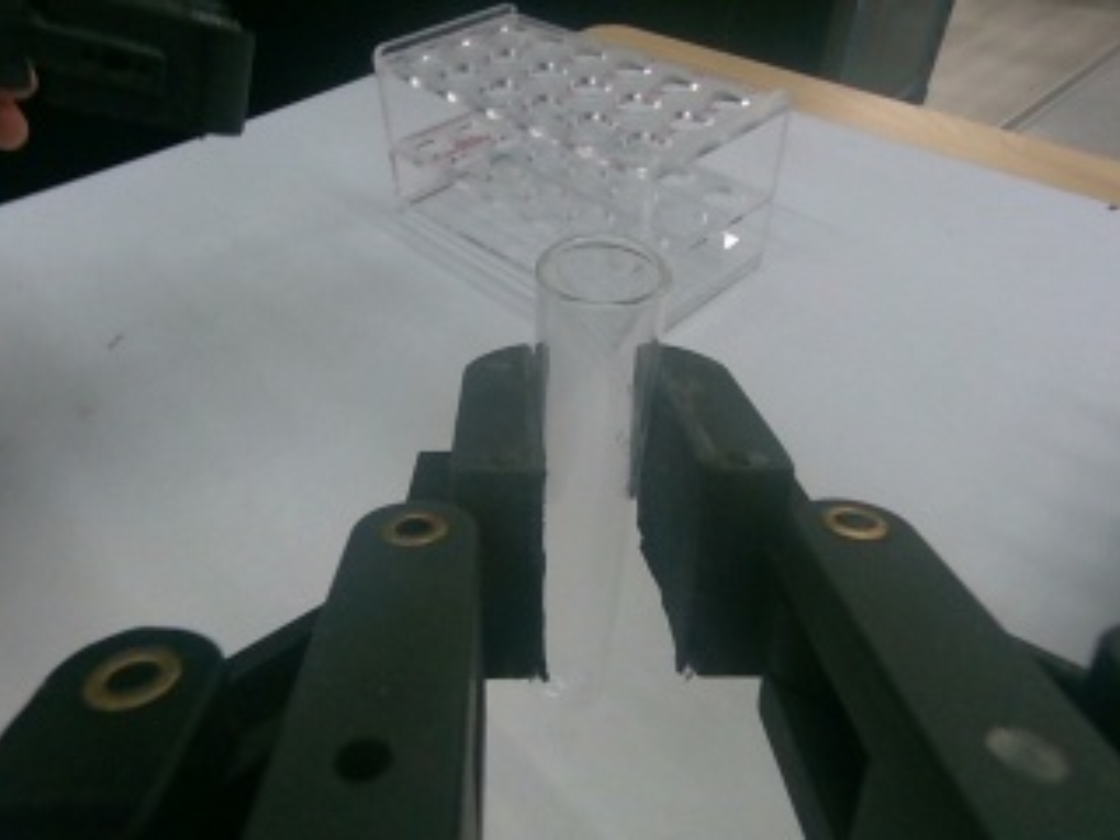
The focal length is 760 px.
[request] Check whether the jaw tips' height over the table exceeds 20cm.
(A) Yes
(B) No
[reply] (B)
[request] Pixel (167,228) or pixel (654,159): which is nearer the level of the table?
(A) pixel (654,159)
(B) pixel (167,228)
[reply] (B)
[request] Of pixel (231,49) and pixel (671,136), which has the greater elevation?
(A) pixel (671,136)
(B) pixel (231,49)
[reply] (B)
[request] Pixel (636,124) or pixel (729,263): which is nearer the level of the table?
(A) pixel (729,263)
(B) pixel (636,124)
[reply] (A)
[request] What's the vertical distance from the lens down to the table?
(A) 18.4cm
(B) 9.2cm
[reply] (A)
